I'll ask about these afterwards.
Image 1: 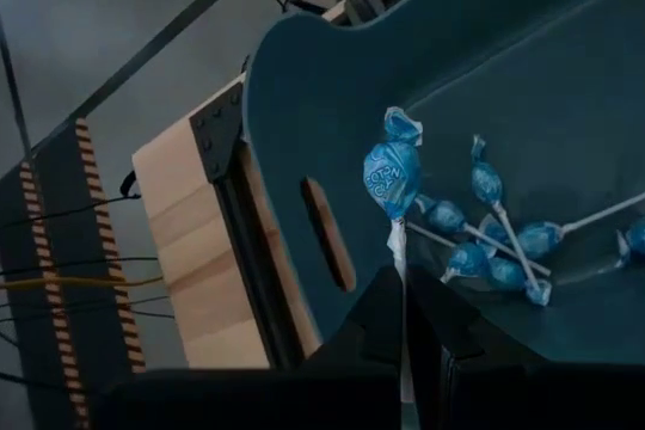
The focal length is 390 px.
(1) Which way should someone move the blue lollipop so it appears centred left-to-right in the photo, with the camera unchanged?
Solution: left
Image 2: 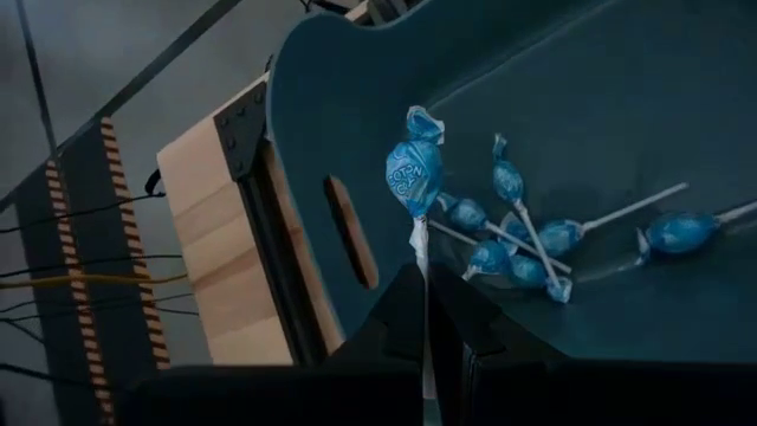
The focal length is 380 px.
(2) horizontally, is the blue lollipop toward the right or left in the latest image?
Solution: right
